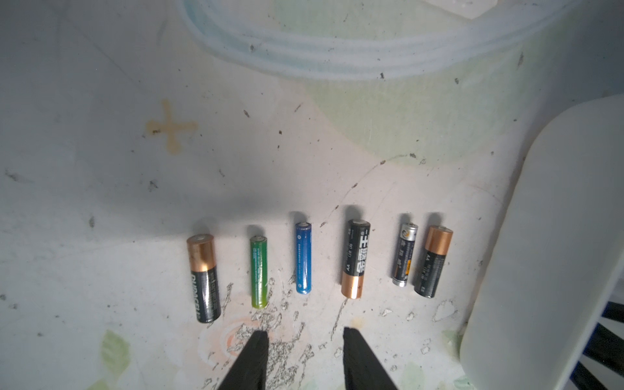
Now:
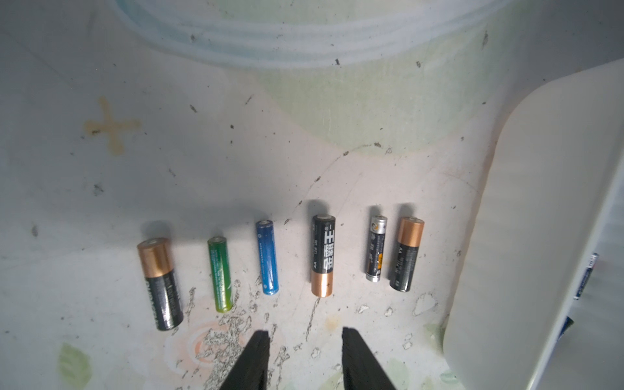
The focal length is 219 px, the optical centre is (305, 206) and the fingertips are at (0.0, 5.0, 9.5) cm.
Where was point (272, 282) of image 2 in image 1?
[306, 282]
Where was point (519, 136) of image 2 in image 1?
[549, 154]
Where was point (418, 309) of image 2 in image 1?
[438, 315]
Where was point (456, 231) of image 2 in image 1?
[479, 241]
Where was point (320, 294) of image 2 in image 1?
[350, 296]
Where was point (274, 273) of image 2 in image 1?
[309, 274]
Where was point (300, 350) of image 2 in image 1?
[325, 349]
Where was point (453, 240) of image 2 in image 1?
[476, 250]
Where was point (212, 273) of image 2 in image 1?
[251, 270]
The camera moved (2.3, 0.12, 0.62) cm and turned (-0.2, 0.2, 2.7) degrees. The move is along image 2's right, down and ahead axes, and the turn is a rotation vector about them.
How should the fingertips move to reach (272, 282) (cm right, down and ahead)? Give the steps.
In image 1: (306, 282)
Lens distortion: small
Without the rotation = (306, 282) rotated by (0.2, -0.2, -2.7) degrees = (309, 281)
Shift in x = 309 - 272 = 37 px
Pixels from centre = 309 - 305 = 4 px
Depth = (focal length × move right - pixels from centre × move ahead) / shift = (219 × 2.3 - 4 × 0.62) / 37 = (503.7 - 2.48) / 37 = 501.22 / 37 = 13.5 cm
Right of the camera ≈ -2.1 cm
Down from the camera ≈ 4.4 cm
Offset = (right, down, depth) - fingertips = (-2.1, 4.4, 13.5) - (0.0, 5.0, 9.5) = (-2.1, -0.6, 4.0) cm
Between the fingers? no
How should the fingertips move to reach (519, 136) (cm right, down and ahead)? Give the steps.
In image 1: (549, 154)
Lens distortion: small
Without the rotation = (549, 154) rotated by (0.2, -0.2, -2.7) degrees = (545, 142)
Shift in x = 545 - 519 = 26 px
Pixels from centre = 545 - 305 = 240 px
Depth = (focal length × move right - pixels from centre × move ahead) / shift = (219 × 2.3 - 240 × 0.62) / 26 = (503.7 - 148.8) / 26 = 354.9 / 26 = 13.6 cm
Right of the camera ≈ 13.3 cm
Down from the camera ≈ -4.2 cm
Offset = (right, down, depth) - fingertips = (13.3, -4.2, 13.6) - (0.0, 5.0, 9.5) = (13.3, -9.2, 4.1) cm
Between the fingers? no
